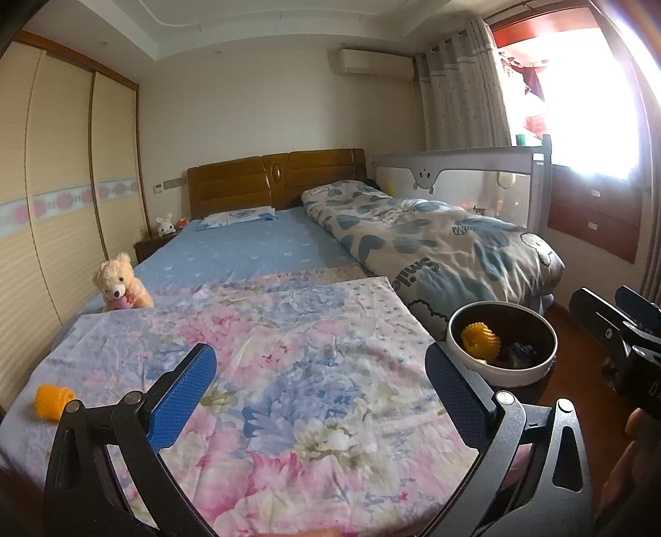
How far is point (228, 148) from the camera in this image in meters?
2.187

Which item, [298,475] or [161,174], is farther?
[161,174]

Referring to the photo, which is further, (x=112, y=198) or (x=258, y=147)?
(x=258, y=147)

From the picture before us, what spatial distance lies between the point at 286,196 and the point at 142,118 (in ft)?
6.185

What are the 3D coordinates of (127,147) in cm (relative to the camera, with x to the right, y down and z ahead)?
(-190.6, -124.9, 179.2)

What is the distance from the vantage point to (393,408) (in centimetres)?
25.3

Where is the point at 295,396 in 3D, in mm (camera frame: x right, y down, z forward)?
(-28, 156, 290)

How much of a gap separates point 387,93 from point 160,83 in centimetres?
248.2

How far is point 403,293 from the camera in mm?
612

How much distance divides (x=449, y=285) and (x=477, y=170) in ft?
2.662

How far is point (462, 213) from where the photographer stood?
0.907m

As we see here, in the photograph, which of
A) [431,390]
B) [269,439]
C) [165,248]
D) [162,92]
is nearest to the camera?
[269,439]

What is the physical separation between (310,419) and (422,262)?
0.517 meters

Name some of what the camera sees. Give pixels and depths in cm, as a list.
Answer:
- floral sheet [289,372]: 33.3 cm

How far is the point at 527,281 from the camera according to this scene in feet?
1.638

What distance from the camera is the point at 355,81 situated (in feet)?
6.889

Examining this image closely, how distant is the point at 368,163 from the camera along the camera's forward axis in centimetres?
239.2

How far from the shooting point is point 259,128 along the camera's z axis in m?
2.170
